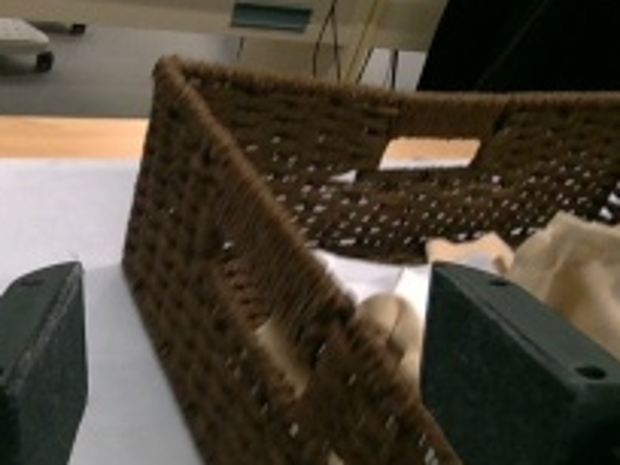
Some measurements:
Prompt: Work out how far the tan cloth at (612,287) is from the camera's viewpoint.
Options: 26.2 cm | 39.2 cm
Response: 39.2 cm

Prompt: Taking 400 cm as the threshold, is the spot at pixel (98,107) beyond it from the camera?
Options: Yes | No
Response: No

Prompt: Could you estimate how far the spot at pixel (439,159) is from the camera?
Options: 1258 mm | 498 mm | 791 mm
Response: 498 mm

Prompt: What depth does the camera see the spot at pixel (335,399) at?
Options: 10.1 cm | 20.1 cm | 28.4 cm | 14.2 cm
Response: 20.1 cm

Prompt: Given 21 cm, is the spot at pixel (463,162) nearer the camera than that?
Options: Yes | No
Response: No

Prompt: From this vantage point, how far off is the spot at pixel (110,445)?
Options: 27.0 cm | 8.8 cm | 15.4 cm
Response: 27.0 cm

